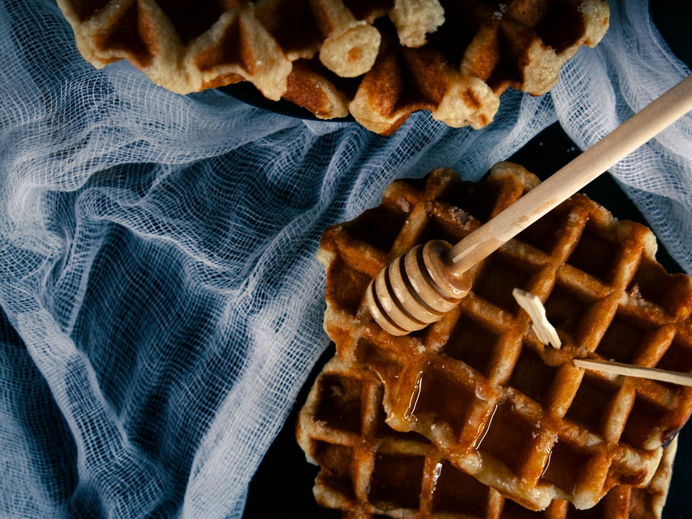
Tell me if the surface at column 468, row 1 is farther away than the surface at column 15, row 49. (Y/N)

N.

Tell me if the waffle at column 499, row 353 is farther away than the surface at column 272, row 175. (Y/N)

N.

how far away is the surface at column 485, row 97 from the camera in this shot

Roughly 27 centimetres.

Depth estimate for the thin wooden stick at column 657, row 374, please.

Roughly 27 centimetres.

